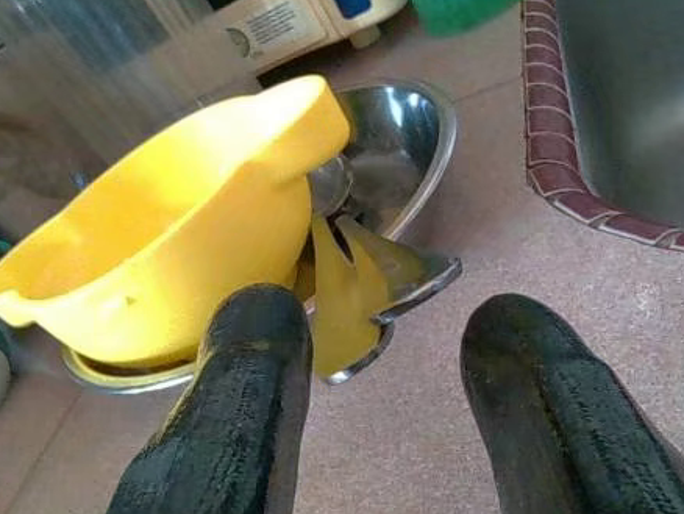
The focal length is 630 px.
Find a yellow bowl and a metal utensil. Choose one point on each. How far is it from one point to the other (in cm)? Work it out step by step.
Yellow bowl: pixel (199, 216), depth ≈ 17.0 cm
Metal utensil: pixel (411, 274), depth ≈ 16.5 cm
Gap in the image plane ≈ 5.9 cm
Depth gap = 17.0 − 16.5 = 0.5 cm
Straight-line distance = √(gap in the image plane² + depth gap²) = √(5.9² + 0.5²) = 5.9 cm
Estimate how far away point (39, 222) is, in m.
0.305
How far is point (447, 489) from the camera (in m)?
0.139
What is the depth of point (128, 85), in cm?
30.3
